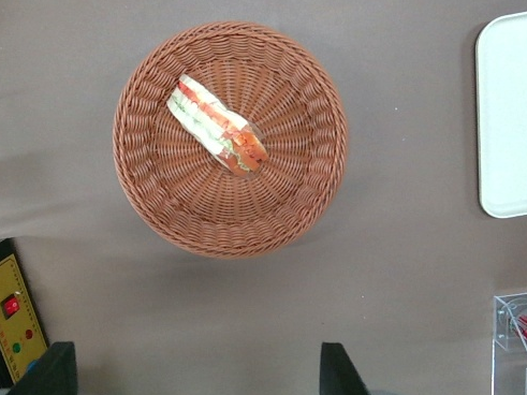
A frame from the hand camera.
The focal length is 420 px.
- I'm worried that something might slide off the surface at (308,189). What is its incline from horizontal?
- 56°
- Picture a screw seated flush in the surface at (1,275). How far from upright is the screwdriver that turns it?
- 89°
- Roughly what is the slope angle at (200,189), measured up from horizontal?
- 9°
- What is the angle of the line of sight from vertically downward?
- 12°
